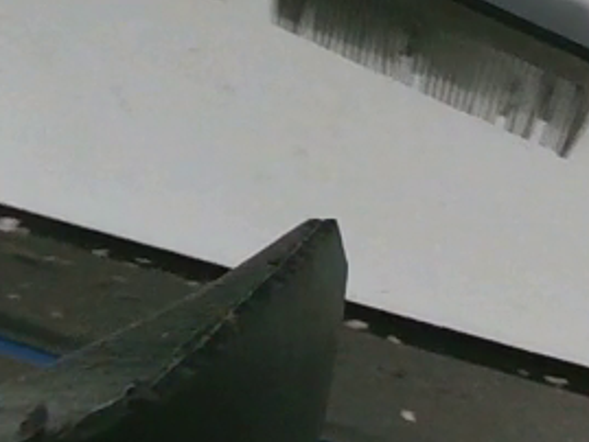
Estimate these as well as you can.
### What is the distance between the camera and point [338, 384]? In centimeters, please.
27.3 cm

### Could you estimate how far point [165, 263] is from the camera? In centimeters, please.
28.0 cm

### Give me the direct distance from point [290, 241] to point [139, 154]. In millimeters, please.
125 mm

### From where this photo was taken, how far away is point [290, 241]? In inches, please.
5.3 in

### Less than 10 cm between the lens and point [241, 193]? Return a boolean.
false

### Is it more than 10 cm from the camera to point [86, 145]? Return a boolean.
true

